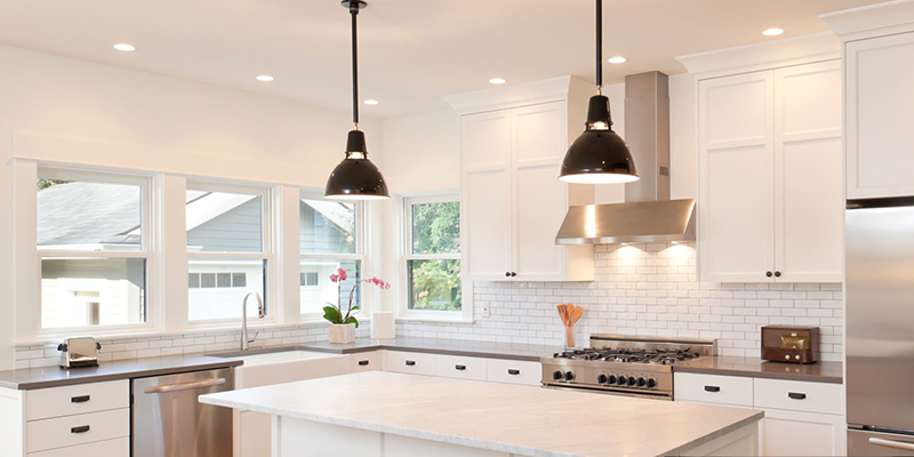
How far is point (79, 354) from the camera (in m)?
4.49
